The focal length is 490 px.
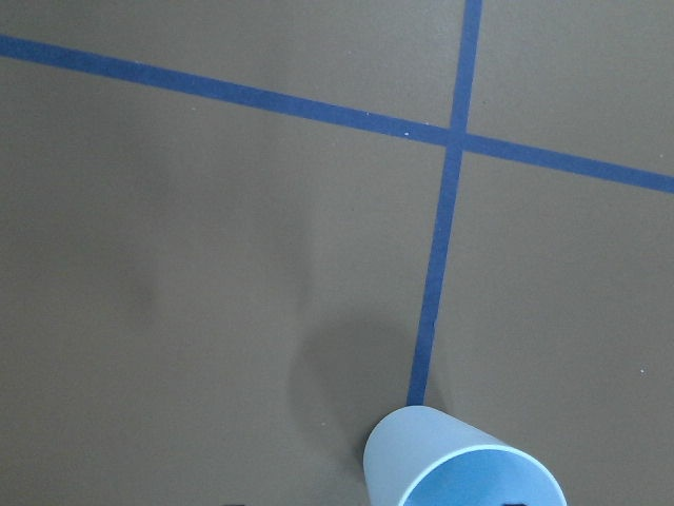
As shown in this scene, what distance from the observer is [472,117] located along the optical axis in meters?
0.27

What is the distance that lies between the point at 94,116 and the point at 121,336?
110mm

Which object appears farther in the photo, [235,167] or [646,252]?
[646,252]

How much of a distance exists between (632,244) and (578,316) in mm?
55

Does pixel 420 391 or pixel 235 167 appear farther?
pixel 420 391

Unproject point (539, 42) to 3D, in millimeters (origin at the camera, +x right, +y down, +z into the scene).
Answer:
(116, -121, 279)

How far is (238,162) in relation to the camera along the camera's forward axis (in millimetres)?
252

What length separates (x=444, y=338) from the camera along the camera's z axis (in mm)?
274

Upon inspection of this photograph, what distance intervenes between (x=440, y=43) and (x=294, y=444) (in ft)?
0.76

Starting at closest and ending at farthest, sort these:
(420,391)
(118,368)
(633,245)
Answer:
(118,368)
(420,391)
(633,245)

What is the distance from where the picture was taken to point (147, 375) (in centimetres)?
24.7

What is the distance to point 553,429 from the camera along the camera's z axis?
28.7 cm

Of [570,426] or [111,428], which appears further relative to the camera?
[570,426]

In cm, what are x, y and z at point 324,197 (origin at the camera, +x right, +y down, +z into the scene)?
(-0.6, -3.1, 26.0)

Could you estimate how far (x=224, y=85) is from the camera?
0.822 ft

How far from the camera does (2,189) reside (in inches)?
9.21

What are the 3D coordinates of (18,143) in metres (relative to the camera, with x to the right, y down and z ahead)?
(-0.153, -0.054, 0.235)

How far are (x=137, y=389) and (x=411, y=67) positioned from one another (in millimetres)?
222

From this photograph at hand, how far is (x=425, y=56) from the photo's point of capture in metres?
0.27

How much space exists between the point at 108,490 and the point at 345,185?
7.78 inches

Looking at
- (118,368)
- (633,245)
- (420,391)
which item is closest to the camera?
(118,368)

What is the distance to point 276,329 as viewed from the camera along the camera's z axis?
0.26m

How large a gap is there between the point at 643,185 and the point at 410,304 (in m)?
0.16
